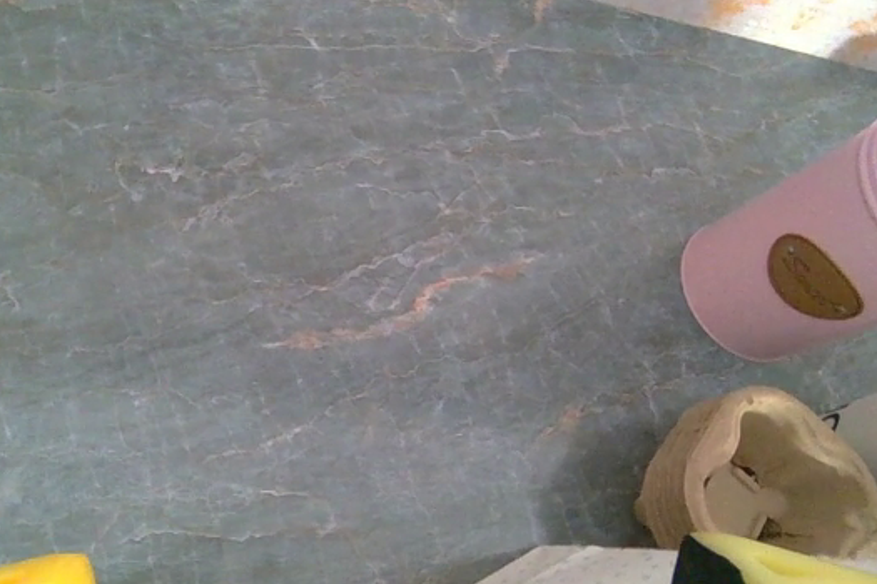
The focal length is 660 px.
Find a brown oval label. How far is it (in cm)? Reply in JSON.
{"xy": [807, 281], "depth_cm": 36.6}
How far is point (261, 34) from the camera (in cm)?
42.8
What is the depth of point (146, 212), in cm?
36.9
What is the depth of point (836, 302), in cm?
36.1
